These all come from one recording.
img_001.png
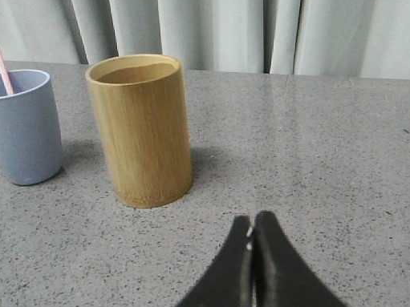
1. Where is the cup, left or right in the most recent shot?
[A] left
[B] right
[A]
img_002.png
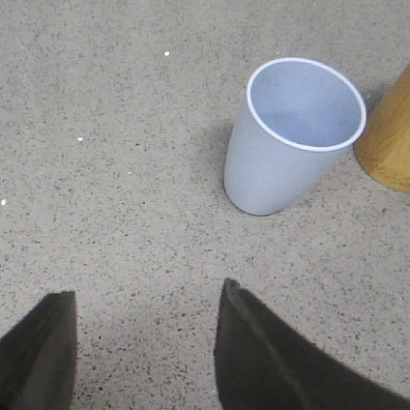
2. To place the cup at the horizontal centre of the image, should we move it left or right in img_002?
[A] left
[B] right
[A]
